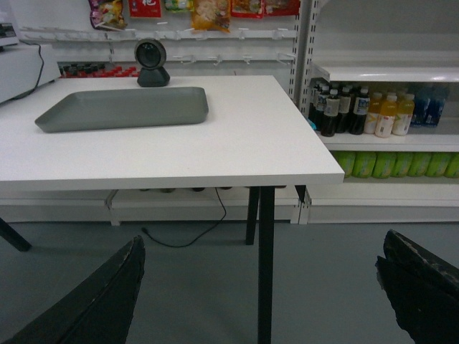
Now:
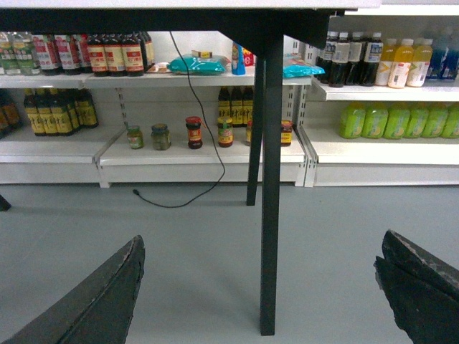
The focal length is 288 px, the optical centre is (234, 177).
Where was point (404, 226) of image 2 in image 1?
hidden
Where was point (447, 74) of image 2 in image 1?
[429, 121]
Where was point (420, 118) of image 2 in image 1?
[405, 160]
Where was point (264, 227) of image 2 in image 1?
[260, 291]
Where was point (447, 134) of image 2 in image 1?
[431, 173]
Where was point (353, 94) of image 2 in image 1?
[344, 145]
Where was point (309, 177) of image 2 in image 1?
[303, 215]
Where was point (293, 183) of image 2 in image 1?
[289, 220]
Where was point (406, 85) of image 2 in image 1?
[391, 133]
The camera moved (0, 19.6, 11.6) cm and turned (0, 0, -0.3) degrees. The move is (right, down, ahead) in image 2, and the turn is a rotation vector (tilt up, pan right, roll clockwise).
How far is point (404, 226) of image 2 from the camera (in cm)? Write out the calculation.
Same point in image 1: hidden, so can't triangulate
Depth by eye ~ 110.4 cm
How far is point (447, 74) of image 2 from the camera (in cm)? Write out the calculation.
Same point in image 1: (429, 121)
Lens distortion: small
Corrected for the turn = (429, 121) rotated by (0, 0, 0.3) degrees = (429, 122)
Shift in y = 122 - 74 = 48 px
Pixels from centre = 122 - 177 = -55 px
Depth = (focal length * move down - pixels from centre * move ahead) / shift = (288 * 19.6 - (-55) * 11.6) / 48 = (5644.8 - (-638)) / 48 = 6282.8 / 48 = 130.9 cm
